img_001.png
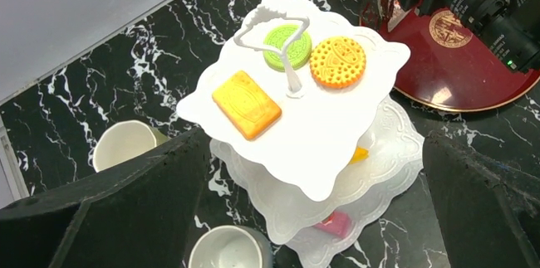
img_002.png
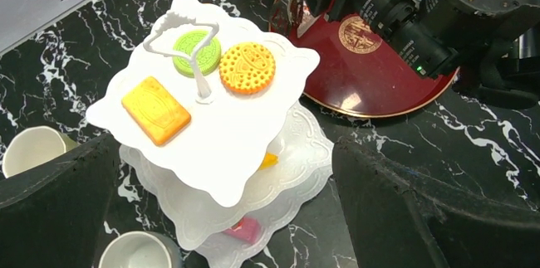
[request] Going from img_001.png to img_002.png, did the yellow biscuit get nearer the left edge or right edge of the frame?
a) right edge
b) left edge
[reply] b
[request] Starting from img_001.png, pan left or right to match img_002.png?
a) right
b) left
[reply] a
